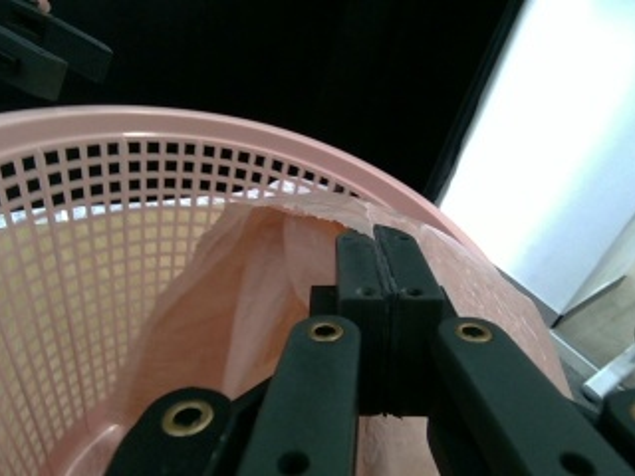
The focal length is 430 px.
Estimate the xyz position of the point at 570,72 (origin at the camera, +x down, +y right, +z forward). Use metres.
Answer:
(-0.598, 0.913, 1.509)

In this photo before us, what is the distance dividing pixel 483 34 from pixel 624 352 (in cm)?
135.3

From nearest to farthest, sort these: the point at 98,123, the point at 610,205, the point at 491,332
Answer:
the point at 491,332, the point at 98,123, the point at 610,205

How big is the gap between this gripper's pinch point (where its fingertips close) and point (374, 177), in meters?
0.179

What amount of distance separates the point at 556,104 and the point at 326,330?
71.51 inches

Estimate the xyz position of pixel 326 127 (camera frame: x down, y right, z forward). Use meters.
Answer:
(-0.411, 0.035, 1.609)

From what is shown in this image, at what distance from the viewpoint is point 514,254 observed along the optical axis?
1.806m

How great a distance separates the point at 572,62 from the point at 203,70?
127.5 cm

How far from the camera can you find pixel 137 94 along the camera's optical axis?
1.187 meters

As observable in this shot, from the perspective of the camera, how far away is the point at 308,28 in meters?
1.369

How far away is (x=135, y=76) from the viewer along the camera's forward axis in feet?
3.795

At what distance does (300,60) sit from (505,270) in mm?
1217

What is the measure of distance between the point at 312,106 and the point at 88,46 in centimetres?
131.5

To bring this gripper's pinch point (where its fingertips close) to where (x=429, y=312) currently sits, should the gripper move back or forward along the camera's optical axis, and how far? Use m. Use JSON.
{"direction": "back", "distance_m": 0.034}

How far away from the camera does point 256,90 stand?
1390 millimetres

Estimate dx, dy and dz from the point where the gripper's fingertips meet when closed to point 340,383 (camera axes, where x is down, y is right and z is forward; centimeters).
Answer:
(1.4, -1.0, -5.3)

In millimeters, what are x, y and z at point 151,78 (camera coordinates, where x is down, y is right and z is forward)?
(-435, -449, 1185)

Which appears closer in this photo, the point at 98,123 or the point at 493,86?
the point at 98,123

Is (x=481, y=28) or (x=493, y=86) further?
(x=493, y=86)

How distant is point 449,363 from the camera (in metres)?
0.064

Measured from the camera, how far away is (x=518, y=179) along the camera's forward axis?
1727mm

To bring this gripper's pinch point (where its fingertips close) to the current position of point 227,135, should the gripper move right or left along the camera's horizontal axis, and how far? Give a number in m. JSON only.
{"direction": "left", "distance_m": 0.074}

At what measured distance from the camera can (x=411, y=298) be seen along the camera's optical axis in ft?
0.254

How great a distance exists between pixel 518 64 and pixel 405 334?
6.144ft

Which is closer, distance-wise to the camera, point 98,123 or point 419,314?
point 419,314

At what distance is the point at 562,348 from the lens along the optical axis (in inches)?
64.29

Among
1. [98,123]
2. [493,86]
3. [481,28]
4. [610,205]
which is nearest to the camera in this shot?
[98,123]
